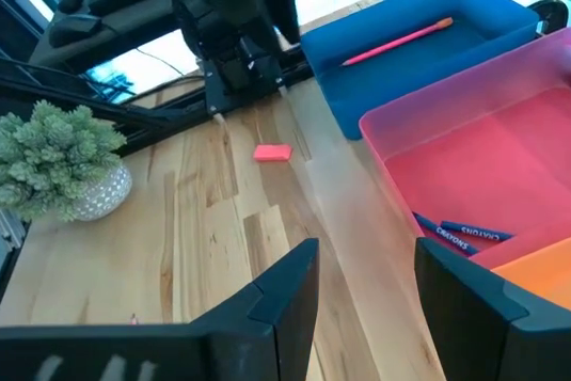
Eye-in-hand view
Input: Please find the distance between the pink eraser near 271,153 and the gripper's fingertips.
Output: 36.3 centimeters
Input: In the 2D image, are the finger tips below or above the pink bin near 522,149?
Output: below
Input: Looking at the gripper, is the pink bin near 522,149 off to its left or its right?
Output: right
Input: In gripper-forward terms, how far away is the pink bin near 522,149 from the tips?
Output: 25.8 centimeters
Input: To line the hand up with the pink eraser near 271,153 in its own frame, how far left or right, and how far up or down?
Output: left by 9.8 centimeters, down by 5.4 centimeters
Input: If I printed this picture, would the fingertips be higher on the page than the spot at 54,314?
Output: yes
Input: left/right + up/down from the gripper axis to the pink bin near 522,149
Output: right by 18.2 centimeters, down by 2.9 centimeters
